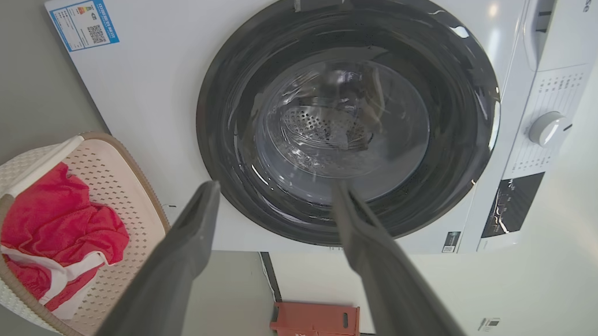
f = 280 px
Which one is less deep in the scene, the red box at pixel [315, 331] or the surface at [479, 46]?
surface at [479, 46]
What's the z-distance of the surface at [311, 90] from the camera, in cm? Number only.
52.3
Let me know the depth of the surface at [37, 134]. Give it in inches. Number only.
17.5
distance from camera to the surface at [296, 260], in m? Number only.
1.787
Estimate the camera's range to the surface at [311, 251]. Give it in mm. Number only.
714
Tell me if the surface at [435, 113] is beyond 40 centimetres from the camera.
Yep
